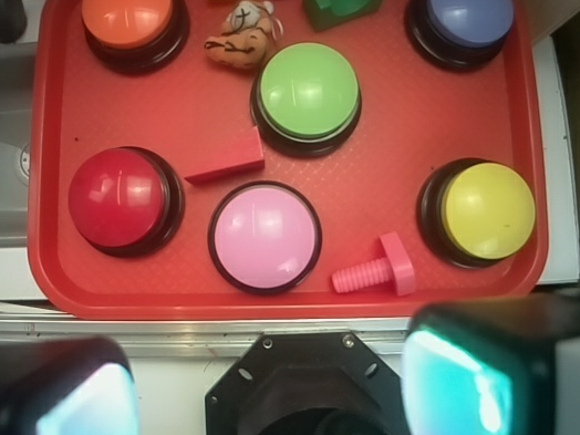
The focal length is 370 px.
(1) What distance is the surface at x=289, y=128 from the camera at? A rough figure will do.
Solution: 0.26 m.
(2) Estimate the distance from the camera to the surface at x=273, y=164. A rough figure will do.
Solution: 0.29 m.
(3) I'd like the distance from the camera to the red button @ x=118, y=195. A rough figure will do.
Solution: 0.25 m.
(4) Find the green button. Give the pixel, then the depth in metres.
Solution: x=307, y=93, 0.26 m
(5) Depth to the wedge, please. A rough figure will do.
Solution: 0.26 m.
